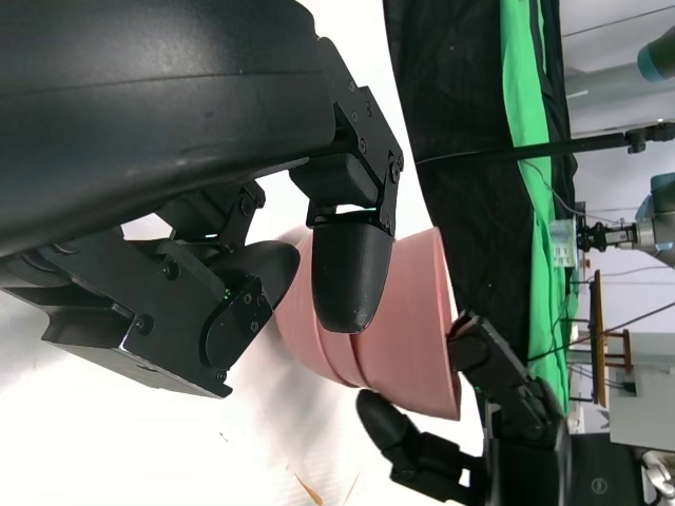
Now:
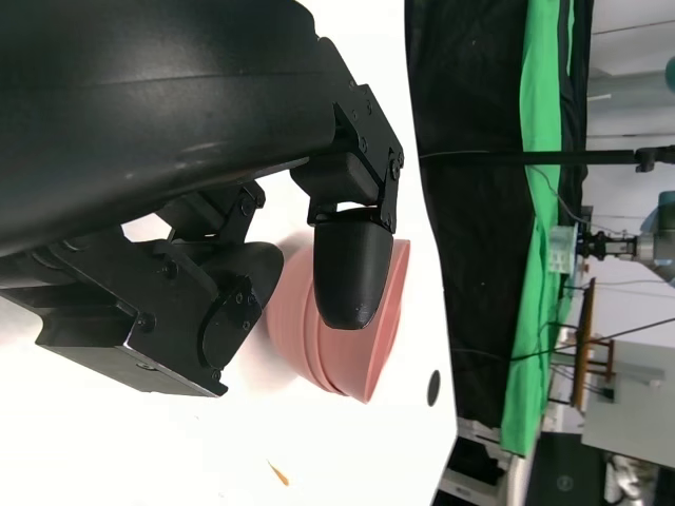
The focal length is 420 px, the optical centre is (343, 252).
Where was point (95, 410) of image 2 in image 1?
[111, 429]
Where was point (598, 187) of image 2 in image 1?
[588, 183]
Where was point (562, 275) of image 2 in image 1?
[567, 270]
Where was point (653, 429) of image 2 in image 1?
out of view
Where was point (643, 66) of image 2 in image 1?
[614, 62]
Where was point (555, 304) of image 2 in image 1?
[563, 300]
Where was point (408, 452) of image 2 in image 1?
hidden
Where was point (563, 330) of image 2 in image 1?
[574, 327]
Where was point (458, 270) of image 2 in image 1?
[463, 274]
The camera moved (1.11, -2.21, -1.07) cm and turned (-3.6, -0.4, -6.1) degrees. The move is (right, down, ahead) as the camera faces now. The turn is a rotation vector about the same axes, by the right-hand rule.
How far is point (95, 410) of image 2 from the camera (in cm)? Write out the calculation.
Same point in image 1: (111, 429)
Lens distortion: small
Without the rotation = (111, 429) rotated by (3.6, 0.4, 6.1) degrees = (104, 374)
Parallax in y = 374 − 410 = -36 px
Pixels from centre = 374 − 252 = 122 px
Depth = (focal length × move down − pixels from centre × move ahead) / parallax = (420 × (-2.21) − 122 × (-1.07)) / (-36) = (-928.2 − (-130.54)) / (-36) = -797.66 / (-36) = 22.2 cm
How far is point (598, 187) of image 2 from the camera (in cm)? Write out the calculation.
Same point in image 1: (588, 183)
Lens distortion: small
Without the rotation = (588, 183) rotated by (3.6, 0.4, 6.1) degrees = (602, 182)
Parallax in y = 182 − 187 = -5 px, too small to triangulate
Depth by eye ≈ 181.4 cm
